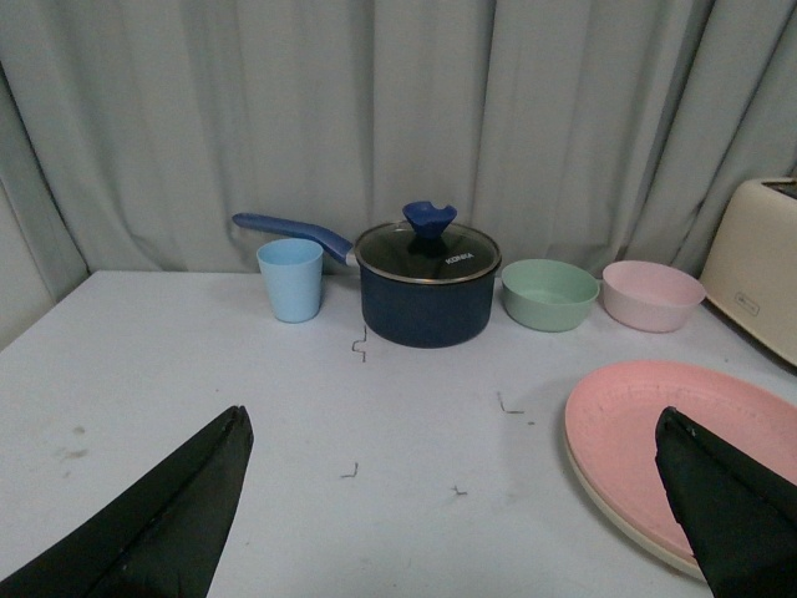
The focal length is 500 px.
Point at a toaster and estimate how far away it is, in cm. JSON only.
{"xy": [749, 277], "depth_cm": 58.3}
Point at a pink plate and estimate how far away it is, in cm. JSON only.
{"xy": [615, 405], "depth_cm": 46.5}
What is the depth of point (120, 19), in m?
0.514
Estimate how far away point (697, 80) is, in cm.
55.0
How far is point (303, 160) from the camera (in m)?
0.595
